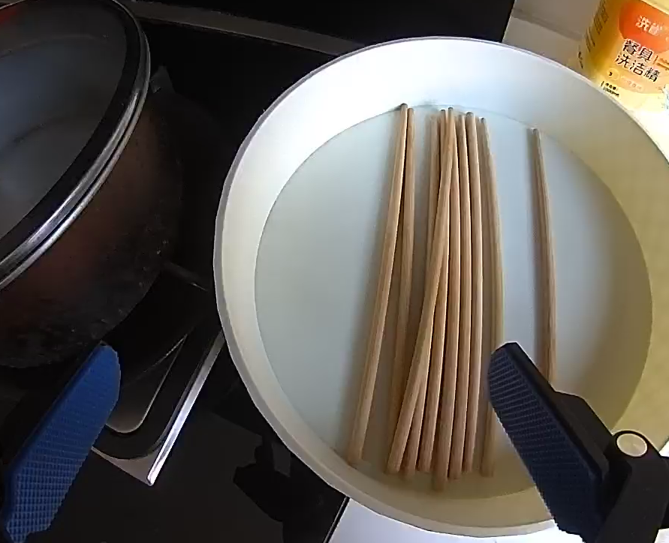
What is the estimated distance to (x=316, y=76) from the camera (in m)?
0.252

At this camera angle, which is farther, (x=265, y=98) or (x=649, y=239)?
(x=265, y=98)

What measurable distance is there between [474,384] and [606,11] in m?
0.270

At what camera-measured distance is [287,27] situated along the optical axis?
0.369 meters

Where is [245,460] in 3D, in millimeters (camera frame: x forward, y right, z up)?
(246, -49, -110)

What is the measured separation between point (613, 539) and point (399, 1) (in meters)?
0.356

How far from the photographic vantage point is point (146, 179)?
0.182m

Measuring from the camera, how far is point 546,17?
1.122 ft

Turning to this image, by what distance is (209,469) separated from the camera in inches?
9.56

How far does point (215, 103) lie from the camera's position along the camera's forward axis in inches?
13.65

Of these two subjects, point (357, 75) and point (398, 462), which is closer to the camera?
point (398, 462)

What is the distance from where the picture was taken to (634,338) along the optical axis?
25.0cm

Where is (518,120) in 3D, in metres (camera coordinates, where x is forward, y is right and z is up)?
(0.307, 0.137, 0.108)

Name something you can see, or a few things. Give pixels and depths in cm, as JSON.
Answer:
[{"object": "black cooktop", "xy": [184, 524], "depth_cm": 22.9}, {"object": "round white basin", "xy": [241, 195], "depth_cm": 23.3}]

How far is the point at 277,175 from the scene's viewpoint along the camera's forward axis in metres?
0.273

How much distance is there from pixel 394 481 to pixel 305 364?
0.079m

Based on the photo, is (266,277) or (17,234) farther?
(266,277)

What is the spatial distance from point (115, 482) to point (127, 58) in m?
0.234
